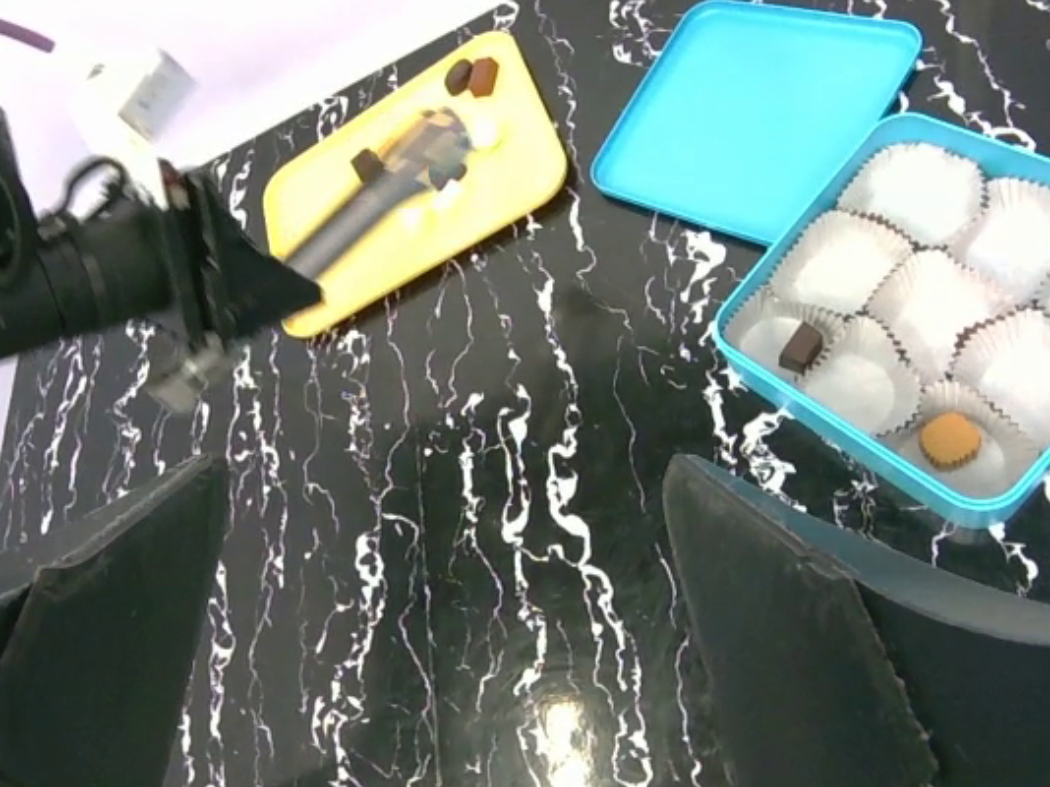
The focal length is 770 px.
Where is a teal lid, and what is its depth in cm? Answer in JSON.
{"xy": [761, 99], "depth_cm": 58.0}
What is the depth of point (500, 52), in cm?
73.1
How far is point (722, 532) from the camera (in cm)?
11.8
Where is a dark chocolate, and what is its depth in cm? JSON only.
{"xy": [805, 345], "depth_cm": 47.4}
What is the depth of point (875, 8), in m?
0.561
